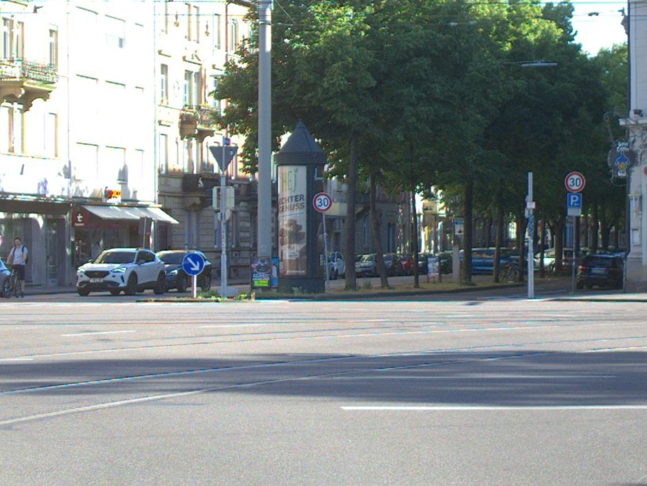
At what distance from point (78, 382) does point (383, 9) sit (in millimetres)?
49314

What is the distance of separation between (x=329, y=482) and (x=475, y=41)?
57987mm

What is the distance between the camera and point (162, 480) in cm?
1214

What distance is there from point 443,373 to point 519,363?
1827 mm

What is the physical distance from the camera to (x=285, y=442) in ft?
47.4

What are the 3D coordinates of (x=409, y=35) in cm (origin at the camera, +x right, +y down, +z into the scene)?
(285, -683, 6907)

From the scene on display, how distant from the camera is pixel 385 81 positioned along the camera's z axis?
66787 millimetres

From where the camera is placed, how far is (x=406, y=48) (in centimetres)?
6883

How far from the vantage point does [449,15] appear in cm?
6975

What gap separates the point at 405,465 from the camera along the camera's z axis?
13119mm

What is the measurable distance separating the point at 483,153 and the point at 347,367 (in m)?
53.8

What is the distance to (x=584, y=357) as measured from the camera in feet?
77.3

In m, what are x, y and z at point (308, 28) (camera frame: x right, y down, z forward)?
(-0.50, -6.90, 67.28)

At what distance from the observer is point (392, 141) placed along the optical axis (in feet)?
243

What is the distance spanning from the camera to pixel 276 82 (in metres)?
68.5

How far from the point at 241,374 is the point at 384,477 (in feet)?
27.3

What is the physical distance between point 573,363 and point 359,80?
144ft

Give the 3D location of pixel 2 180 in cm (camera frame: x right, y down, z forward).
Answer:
(-1218, -236, 7851)
